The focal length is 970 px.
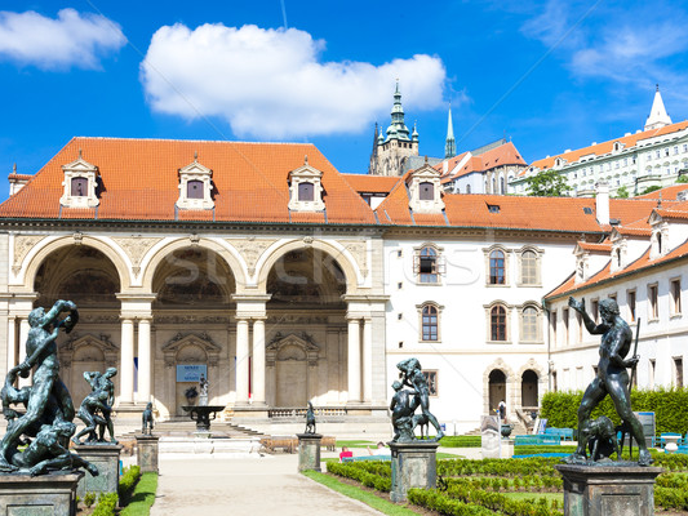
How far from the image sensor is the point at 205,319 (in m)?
55.7

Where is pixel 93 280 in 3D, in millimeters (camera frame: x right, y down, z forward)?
(-14214, 1282, 54990)

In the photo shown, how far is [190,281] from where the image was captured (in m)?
55.9

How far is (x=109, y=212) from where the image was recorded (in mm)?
49180

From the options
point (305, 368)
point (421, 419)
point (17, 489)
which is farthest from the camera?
point (305, 368)

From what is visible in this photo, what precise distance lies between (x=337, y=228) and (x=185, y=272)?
1027 centimetres

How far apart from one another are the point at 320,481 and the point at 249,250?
27614 millimetres

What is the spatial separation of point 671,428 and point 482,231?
18730mm

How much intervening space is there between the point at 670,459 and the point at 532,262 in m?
28.1

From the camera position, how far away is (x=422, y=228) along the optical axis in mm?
51972

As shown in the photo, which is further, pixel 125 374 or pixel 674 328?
pixel 125 374

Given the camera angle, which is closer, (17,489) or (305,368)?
(17,489)

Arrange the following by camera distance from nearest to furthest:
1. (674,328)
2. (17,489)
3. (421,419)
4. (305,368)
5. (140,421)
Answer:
(17,489)
(421,419)
(674,328)
(140,421)
(305,368)

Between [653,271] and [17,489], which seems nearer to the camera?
[17,489]

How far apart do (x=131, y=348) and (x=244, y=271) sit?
6900 millimetres

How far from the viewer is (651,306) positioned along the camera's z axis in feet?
133

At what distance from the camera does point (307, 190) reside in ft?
169

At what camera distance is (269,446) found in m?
37.2

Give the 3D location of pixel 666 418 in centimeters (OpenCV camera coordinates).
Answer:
(1206, 601, 3623)

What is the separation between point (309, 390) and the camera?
182 feet

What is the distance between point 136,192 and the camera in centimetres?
5068

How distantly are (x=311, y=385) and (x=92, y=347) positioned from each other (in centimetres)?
1251

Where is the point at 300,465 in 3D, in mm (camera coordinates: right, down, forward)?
(-1232, 5813, 27187)
